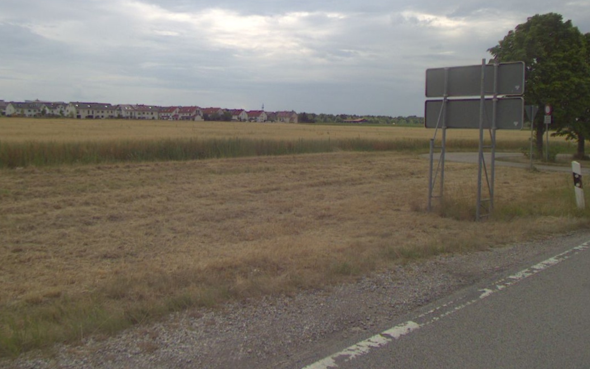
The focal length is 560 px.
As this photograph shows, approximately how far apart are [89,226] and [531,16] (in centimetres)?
3230

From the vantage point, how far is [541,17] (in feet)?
108

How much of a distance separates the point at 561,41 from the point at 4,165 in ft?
98.6

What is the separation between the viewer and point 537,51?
3185cm

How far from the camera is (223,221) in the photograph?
9591mm

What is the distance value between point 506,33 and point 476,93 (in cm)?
2432

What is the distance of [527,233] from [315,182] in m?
8.05

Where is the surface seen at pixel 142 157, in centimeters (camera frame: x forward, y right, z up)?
(2161, -606, 99)

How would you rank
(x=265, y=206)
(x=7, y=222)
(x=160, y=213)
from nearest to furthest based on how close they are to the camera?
(x=7, y=222) → (x=160, y=213) → (x=265, y=206)

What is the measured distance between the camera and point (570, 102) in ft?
107

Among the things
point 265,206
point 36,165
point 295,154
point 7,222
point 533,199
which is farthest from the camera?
point 295,154

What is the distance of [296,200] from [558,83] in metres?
24.8

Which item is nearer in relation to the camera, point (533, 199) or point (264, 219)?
point (264, 219)

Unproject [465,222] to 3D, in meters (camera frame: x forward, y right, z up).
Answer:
(9.88, 2.88, -0.60)

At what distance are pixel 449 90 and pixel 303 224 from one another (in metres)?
4.63

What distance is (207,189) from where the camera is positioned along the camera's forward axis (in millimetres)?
13396

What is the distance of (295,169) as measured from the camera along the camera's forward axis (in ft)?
61.3

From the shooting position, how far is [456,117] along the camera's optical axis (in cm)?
1171

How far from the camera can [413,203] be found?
11543 mm

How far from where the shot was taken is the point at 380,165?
74.2 ft

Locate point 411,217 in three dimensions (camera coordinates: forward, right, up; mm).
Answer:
(10157, 2038, -556)

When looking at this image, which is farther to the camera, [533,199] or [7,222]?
[533,199]

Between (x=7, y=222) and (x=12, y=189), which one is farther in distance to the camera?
(x=12, y=189)
